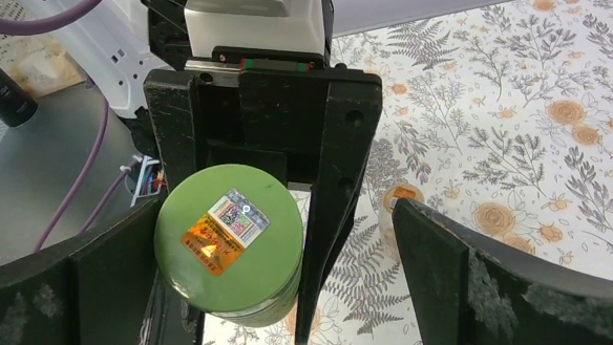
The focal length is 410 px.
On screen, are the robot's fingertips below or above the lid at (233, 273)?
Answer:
above
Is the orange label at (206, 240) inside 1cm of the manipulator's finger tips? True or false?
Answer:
false
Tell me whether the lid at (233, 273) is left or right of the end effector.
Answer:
left
